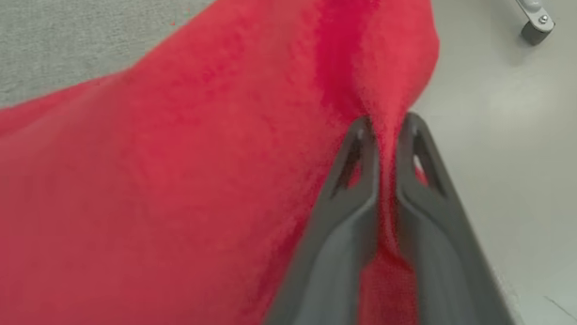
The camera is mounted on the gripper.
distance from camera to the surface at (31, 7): 29 centimeters
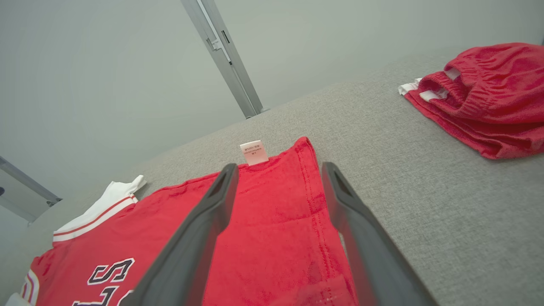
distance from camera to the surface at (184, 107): 59 centimeters
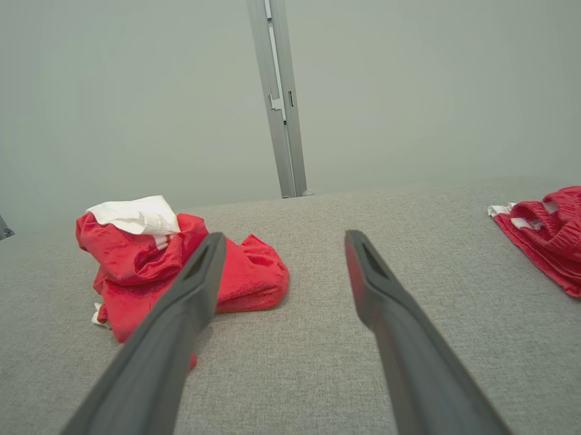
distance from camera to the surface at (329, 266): 31 centimeters
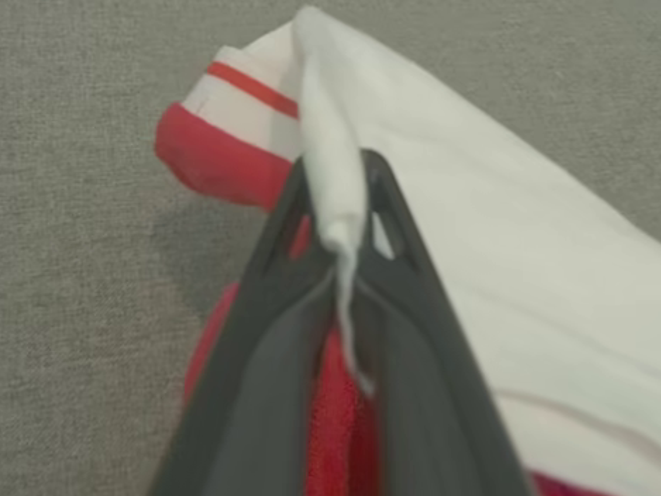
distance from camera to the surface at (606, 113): 26 centimeters
